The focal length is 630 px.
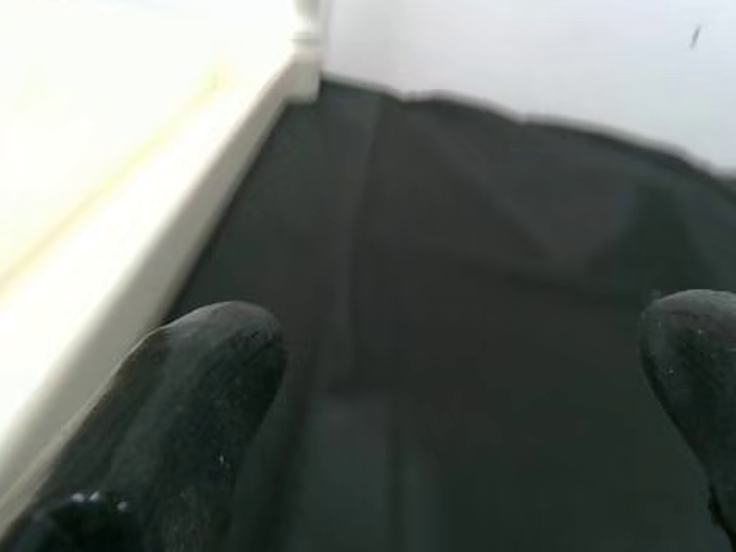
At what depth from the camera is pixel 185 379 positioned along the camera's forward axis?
0.077 m

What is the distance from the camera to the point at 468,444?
0.600 feet

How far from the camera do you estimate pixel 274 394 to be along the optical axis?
0.097 meters

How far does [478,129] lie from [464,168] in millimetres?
79

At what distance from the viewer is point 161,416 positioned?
0.230ft

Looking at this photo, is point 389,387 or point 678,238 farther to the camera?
point 678,238

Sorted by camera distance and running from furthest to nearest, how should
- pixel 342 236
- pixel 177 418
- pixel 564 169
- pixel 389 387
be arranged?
pixel 564 169 → pixel 342 236 → pixel 389 387 → pixel 177 418

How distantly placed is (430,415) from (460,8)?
1.304 ft

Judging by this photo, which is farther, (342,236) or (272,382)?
(342,236)

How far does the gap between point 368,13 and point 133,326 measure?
377 millimetres

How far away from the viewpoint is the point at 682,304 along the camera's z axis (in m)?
0.089

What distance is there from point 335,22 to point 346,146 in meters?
0.185

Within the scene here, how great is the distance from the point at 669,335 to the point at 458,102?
41.3cm

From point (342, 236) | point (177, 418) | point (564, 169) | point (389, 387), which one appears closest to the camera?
point (177, 418)

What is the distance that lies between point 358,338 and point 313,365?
0.84 inches

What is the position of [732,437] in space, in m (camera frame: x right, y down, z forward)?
(0.044, 0.020, 0.075)

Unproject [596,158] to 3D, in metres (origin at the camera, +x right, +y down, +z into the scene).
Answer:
(0.152, -0.078, 0.411)

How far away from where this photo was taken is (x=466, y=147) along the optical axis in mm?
393

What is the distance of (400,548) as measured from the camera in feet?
0.504

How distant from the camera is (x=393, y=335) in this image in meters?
0.221

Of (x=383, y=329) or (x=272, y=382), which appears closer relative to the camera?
(x=272, y=382)

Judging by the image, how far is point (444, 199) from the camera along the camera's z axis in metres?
0.321

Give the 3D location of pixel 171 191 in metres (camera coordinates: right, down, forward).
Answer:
(-0.077, -0.033, 0.253)
